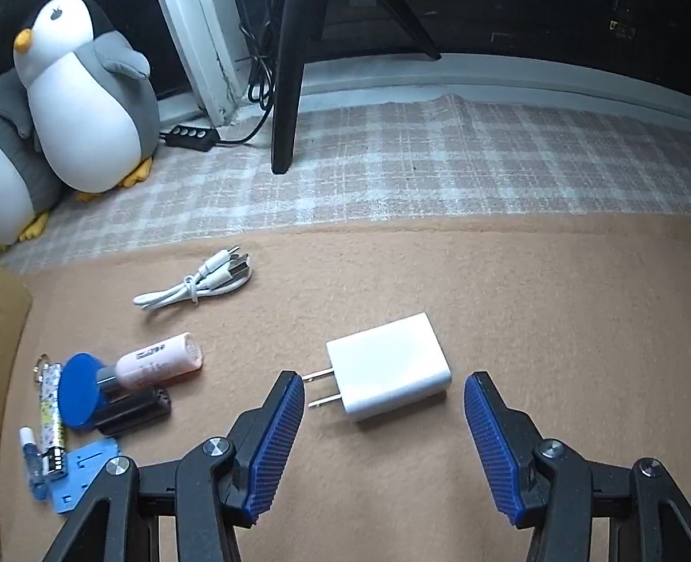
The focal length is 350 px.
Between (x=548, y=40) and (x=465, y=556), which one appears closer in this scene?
(x=465, y=556)

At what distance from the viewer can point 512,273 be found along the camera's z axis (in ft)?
0.599

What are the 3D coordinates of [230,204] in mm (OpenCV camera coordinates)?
(-85, -55, 246)

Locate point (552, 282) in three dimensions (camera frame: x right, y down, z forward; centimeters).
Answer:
(11.7, 0.0, 17.6)

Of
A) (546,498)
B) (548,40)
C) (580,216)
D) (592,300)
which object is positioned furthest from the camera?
(548,40)

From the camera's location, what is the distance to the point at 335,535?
5.06 inches

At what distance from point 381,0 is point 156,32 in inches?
9.01

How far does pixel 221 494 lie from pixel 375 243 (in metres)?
0.164

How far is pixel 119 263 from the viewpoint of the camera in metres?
0.234

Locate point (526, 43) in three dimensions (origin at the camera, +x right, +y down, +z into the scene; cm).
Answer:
(17.9, -24.9, 26.9)

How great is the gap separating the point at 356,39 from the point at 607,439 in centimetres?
38.1

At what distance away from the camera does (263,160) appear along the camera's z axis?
268mm

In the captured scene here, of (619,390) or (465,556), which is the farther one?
(619,390)

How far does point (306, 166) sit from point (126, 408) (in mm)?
205

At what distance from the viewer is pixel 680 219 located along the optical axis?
183 millimetres

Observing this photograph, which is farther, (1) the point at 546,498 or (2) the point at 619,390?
(2) the point at 619,390

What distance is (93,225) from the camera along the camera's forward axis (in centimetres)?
27.2

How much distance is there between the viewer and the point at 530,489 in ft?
0.197

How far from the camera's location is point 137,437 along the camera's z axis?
163 millimetres

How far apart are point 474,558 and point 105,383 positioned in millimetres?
215

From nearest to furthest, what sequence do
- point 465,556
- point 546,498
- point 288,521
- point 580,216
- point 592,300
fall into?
point 546,498 < point 465,556 < point 288,521 < point 592,300 < point 580,216

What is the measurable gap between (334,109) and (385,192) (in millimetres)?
125

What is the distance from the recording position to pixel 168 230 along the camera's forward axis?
9.62 inches
